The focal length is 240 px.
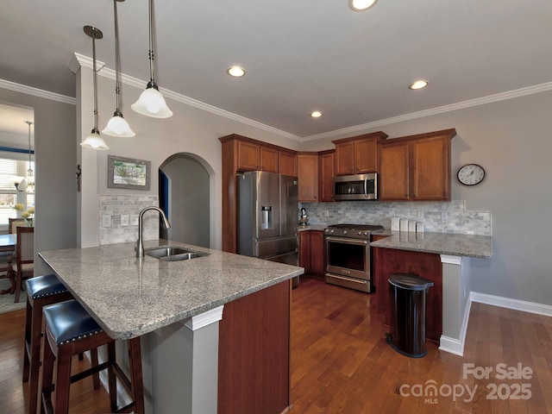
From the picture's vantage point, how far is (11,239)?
3.97 m

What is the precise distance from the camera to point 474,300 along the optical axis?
3.21 meters

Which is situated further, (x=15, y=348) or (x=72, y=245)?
(x=72, y=245)

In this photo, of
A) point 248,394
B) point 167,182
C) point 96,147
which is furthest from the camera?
point 167,182

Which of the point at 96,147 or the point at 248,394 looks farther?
the point at 96,147

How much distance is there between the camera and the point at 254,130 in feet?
13.3

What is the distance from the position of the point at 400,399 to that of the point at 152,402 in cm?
151

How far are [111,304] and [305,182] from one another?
12.4 feet

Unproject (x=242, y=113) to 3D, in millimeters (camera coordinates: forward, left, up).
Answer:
(3623, 491, 1384)

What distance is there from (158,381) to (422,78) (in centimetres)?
339

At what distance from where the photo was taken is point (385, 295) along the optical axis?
2611 mm

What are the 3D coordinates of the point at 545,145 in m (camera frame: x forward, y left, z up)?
(2.78, -3.06, 0.70)

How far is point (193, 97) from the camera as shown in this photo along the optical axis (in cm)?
305

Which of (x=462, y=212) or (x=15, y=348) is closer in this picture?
(x=15, y=348)

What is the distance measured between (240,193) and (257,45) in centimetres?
181

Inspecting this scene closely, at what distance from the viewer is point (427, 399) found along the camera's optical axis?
1600 mm

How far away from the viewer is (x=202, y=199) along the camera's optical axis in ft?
16.1

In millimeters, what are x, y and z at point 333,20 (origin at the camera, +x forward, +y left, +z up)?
(1782, -417, 1359)

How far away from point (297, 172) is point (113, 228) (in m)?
2.92

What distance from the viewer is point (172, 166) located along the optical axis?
4.62 metres

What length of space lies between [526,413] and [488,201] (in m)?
2.37

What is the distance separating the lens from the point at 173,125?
9.68ft

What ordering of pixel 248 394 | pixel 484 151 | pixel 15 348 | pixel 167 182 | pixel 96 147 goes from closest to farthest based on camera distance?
pixel 248 394 → pixel 96 147 → pixel 15 348 → pixel 484 151 → pixel 167 182
